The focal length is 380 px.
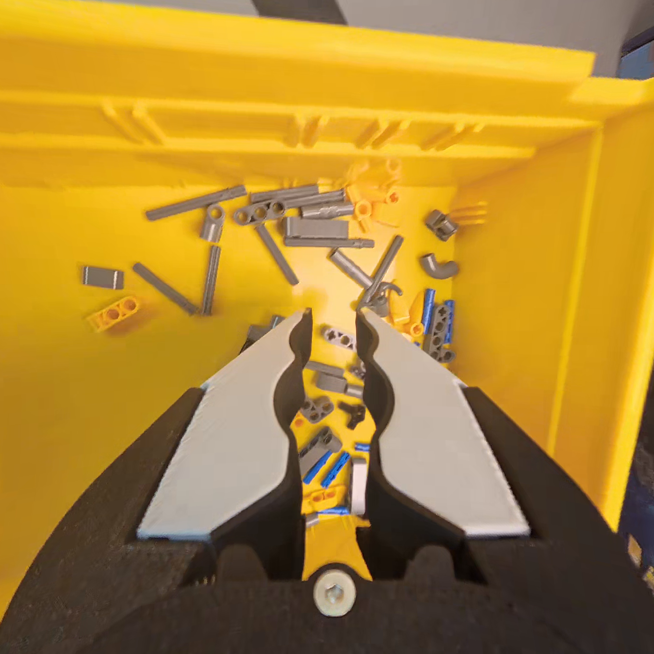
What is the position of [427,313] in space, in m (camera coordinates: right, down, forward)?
(0.053, -0.006, 0.196)

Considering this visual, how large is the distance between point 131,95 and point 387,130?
68 millimetres

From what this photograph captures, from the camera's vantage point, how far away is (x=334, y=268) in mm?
187

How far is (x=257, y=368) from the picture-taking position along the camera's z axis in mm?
102

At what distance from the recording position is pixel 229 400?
9.1 cm

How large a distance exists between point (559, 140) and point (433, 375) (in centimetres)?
9.9

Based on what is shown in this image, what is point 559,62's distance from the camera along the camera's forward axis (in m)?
0.088

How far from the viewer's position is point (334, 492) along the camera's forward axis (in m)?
0.207

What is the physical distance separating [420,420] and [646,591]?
45 millimetres

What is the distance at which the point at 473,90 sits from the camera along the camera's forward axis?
3.75 inches

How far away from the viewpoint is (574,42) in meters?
0.190

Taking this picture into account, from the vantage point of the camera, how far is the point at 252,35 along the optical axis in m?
0.076

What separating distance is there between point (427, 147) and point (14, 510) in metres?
0.243

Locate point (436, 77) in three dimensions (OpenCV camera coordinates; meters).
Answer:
(0.025, -0.056, 0.089)

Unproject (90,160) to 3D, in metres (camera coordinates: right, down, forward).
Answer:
(-0.079, -0.055, 0.133)

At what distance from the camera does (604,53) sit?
19.4 centimetres
